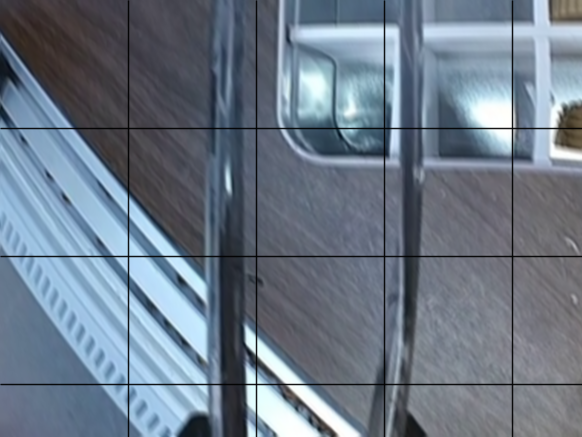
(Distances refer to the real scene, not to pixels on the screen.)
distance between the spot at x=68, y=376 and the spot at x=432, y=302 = 26.6 cm
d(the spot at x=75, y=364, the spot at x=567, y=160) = 32.7 cm
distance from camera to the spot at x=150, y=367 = 30.3 cm
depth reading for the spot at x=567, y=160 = 16.2 cm
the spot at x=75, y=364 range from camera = 33.8 cm
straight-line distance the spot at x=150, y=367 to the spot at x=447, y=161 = 21.7 cm
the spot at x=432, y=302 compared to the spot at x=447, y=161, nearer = the spot at x=447, y=161
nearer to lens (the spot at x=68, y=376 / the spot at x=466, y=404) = the spot at x=466, y=404
